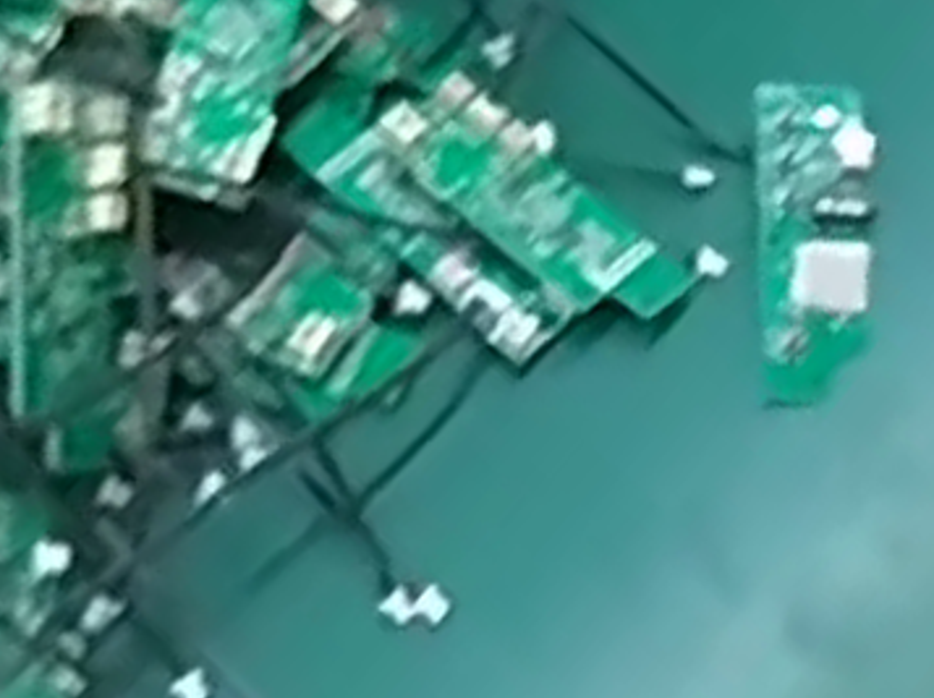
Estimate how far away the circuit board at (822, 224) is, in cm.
41.1
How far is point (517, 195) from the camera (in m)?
0.406
